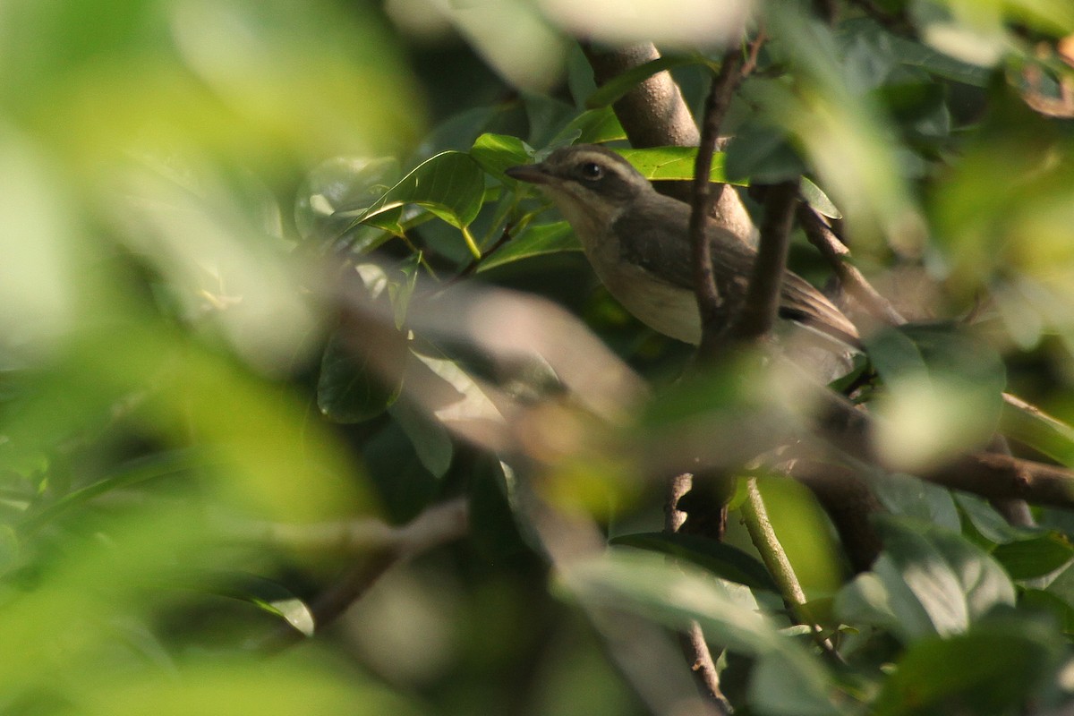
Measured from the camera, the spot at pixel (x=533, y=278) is 581 mm away.
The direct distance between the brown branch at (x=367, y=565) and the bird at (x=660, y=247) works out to 155 mm.
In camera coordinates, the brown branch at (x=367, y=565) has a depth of 618 mm.
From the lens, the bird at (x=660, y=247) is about 608 mm away.
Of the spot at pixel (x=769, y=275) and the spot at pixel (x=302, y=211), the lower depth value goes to the spot at pixel (x=769, y=275).
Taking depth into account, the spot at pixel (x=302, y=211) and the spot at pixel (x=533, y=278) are 116 mm apart.
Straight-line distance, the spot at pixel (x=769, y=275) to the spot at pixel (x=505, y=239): 127 mm.
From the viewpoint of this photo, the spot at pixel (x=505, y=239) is 493 mm away.
